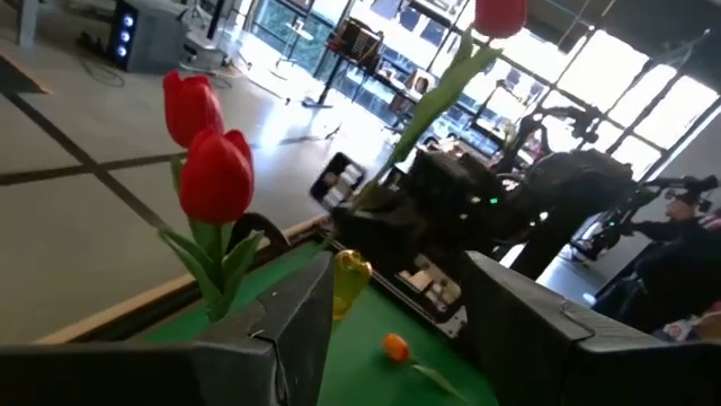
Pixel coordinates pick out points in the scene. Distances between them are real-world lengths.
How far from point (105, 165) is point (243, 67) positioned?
297.0 centimetres

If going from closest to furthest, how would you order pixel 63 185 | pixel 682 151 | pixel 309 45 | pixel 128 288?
pixel 128 288 → pixel 63 185 → pixel 682 151 → pixel 309 45

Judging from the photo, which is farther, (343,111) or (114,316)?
(343,111)

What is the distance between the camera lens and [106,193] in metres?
1.72

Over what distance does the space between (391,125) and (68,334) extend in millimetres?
4615

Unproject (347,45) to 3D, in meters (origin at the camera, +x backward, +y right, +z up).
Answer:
(-4.028, -0.184, 1.778)

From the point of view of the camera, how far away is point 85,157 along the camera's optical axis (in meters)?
1.84

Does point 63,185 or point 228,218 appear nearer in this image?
point 228,218

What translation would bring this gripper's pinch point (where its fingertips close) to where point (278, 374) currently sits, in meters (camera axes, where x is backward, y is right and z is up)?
(0.051, -0.024, -0.008)

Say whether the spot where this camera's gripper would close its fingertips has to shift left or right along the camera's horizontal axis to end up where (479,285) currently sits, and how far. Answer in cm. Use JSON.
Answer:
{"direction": "right", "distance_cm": 1.9}

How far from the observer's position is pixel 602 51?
156.00 inches

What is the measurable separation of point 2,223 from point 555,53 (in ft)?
15.85

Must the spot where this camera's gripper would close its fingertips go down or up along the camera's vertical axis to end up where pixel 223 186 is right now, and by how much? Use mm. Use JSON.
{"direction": "up", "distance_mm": 28}

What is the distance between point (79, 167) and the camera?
5.792 ft

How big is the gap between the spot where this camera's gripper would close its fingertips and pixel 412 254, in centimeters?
18.8

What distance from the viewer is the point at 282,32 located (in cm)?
494.6

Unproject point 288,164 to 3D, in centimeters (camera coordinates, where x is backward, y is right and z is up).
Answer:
(-299.4, -61.6, 34.7)

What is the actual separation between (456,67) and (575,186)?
29.6cm

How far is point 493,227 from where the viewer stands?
39.6cm

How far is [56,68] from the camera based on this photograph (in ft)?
7.82

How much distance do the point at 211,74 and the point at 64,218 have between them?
2658 mm

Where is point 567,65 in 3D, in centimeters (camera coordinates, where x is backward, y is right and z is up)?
(-410.2, 230.3, 159.2)

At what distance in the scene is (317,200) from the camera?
14.20 inches

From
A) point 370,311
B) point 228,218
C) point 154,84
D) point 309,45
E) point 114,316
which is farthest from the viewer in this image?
point 309,45

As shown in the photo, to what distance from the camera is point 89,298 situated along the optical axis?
1267 mm

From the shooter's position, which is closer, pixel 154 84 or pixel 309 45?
pixel 154 84

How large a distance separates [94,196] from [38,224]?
0.28m
